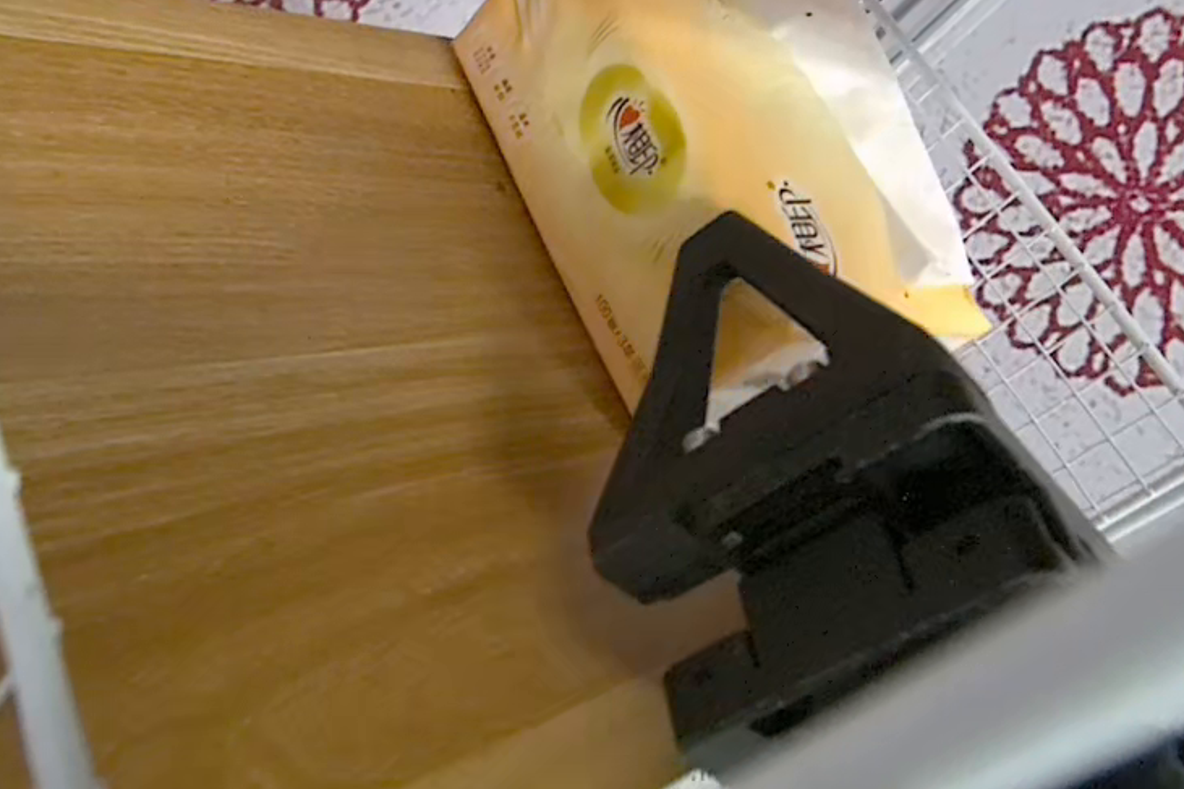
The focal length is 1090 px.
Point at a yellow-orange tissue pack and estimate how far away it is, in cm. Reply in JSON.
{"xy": [681, 81], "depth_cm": 26.4}
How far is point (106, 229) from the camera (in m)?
0.209
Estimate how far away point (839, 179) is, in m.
0.270
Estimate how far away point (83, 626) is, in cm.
15.9
